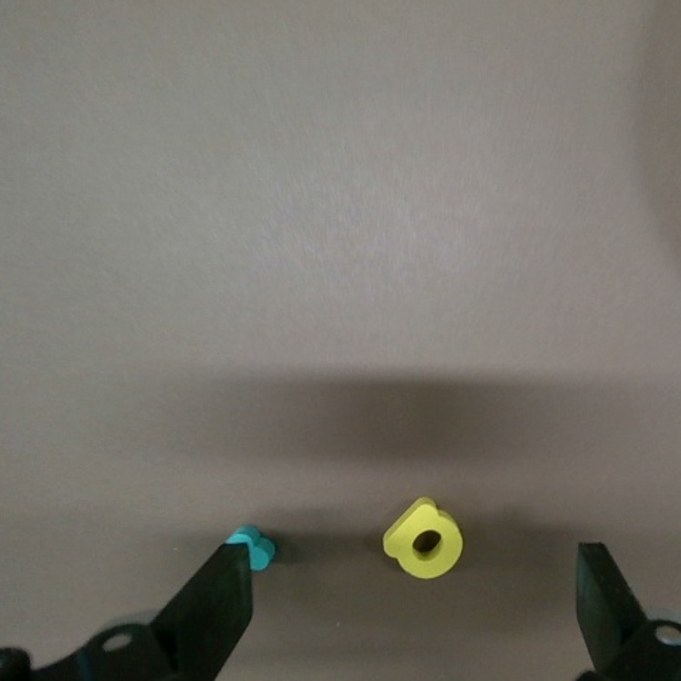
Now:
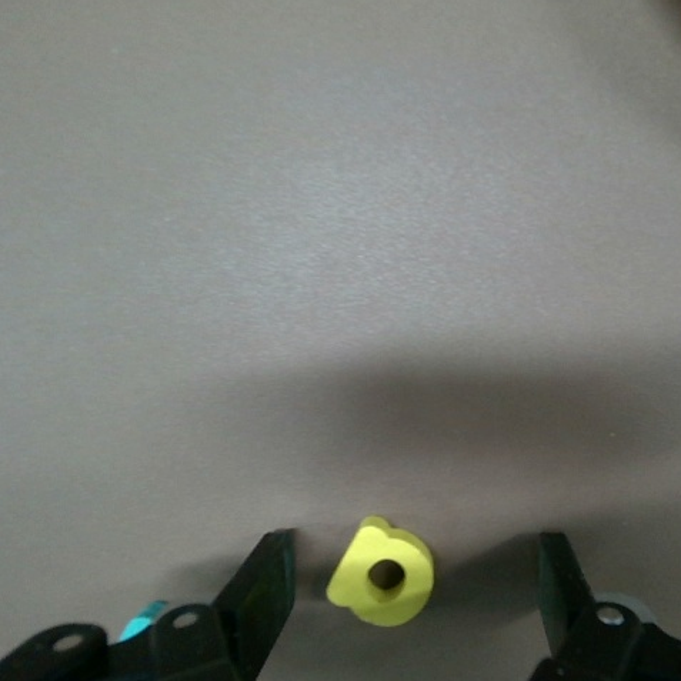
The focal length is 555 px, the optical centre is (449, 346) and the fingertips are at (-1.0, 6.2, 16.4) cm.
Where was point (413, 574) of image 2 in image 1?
[448, 543]
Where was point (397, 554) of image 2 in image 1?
[440, 527]
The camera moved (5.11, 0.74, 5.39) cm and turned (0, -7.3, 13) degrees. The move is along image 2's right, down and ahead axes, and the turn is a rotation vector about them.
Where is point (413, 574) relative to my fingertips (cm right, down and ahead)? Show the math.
Match in image 1: (448, 543)
Lens distortion: small
Corrected for the turn = (448, 543) rotated by (0, 7.3, -13) degrees = (564, 533)
Disparity in x = 564 − 413 = 151 px
Pixels from centre = 564 − 449 = 115 px
Depth = (focal length × move right − pixels from centre × move ahead) / disparity = (555 × 5.11 − 115 × 5.39) / 151 = (2836.05 − 619.85) / 151 = 2216.2 / 151 = 14.7 cm
Right of the camera = (x − centre x) × depth / focal length = (413 − 449) × 14.7 / 555 = -1.0 cm
Down from the camera = (y − centre y) × depth / focal length = (574 − 346) × 14.7 / 555 = 6.0 cm
From the fingertips = (right, down, depth) − fingertips = (-1.0, 6.0, 14.7) − (-1.0, 6.2, 16.4) = (0.0, -0.2, -1.7) cm
Is that point where the fingertips would close? yes
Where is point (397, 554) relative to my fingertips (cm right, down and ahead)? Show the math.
Match in image 1: (440, 527)
Lens distortion: small
Corrected for the turn = (440, 527) rotated by (0, 7.3, -13) degrees = (552, 518)
Disparity in x = 552 − 397 = 155 px
Pixels from centre = 552 − 449 = 103 px
Depth = (focal length × move right − pixels from centre × move ahead) / disparity = (555 × 5.11 − 103 × 5.39) / 155 = (2836.05 − 555.17) / 155 = 2280.88 / 155 = 14.7 cm
Right of the camera = (x − centre x) × depth / focal length = (397 − 449) × 14.7 / 555 = -1.4 cm
Down from the camera = (y − centre y) × depth / focal length = (554 − 346) × 14.7 / 555 = 5.5 cm
From the fingertips = (right, down, depth) − fingertips = (-1.4, 5.5, 14.7) − (-1.0, 6.2, 16.4) = (-0.4, -0.7, -1.7) cm
Is that point where the fingertips would close? yes
